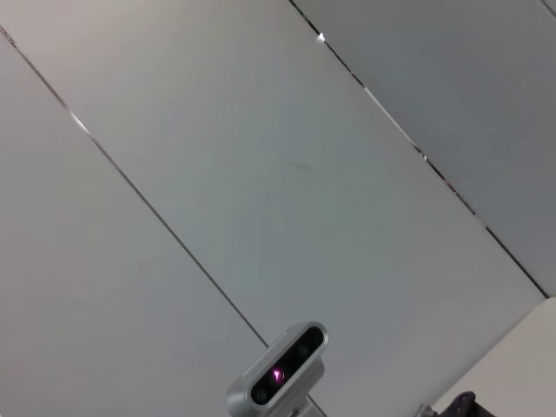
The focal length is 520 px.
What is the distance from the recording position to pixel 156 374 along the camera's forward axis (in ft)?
2.72

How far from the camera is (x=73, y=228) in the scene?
2.758 ft

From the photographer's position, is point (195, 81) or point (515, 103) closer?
point (515, 103)

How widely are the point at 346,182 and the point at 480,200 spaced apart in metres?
0.22

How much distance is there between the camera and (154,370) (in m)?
0.83

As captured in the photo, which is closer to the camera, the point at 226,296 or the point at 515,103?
the point at 515,103

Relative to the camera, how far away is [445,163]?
870 mm

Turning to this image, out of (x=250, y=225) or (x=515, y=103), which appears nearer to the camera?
(x=515, y=103)

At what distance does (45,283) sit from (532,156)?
73.6cm

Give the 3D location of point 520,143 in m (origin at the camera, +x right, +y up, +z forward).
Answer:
(0.314, 0.088, 0.704)

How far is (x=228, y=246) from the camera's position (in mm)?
860

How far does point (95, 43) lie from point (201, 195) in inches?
11.91

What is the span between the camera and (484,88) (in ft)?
2.31

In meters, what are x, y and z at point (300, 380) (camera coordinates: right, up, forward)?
(0.013, -0.137, 0.421)

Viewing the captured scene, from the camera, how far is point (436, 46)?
28.47 inches

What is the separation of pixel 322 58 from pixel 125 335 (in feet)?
1.84

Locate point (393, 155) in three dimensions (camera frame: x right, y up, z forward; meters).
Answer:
(0.186, 0.093, 0.896)

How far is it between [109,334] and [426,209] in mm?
554

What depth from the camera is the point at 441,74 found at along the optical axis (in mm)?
748

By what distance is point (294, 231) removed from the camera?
0.87m

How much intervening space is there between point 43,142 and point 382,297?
23.83 inches
